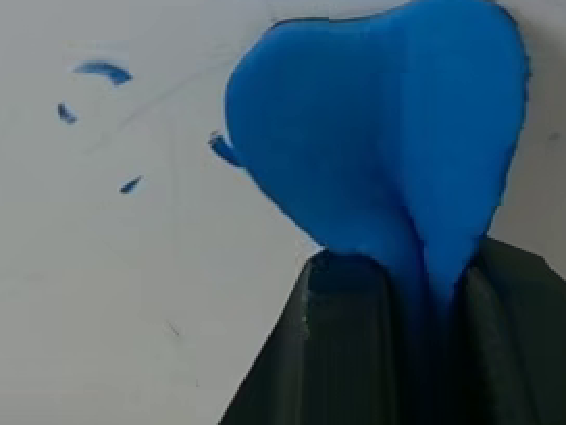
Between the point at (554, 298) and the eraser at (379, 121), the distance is 3 cm.
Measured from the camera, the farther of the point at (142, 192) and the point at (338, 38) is the point at (142, 192).
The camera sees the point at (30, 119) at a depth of 12 cm.
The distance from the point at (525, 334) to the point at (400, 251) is 2 cm.
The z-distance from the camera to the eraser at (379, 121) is 9 cm.
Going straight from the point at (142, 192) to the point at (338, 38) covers 5 cm.
